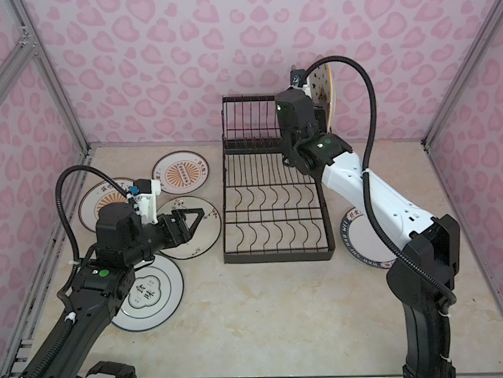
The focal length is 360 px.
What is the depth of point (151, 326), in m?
0.834
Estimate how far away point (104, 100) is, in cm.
113.3
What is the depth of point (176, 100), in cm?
113.8
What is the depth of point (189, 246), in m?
0.988
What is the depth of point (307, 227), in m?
1.004
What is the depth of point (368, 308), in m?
0.882
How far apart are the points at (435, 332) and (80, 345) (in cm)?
54.2
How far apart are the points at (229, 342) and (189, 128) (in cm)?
68.2
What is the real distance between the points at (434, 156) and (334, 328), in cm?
74.3
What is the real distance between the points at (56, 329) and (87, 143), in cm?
86.5
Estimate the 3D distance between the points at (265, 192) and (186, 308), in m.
0.394
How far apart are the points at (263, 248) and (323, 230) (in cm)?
17.4
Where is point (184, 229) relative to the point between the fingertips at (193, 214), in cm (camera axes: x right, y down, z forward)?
-0.6, 1.8, -8.9
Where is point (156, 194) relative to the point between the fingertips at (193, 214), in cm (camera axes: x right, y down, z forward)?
-6.6, -4.8, -6.4
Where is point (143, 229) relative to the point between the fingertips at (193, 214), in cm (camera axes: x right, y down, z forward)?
-8.3, 1.7, -9.7
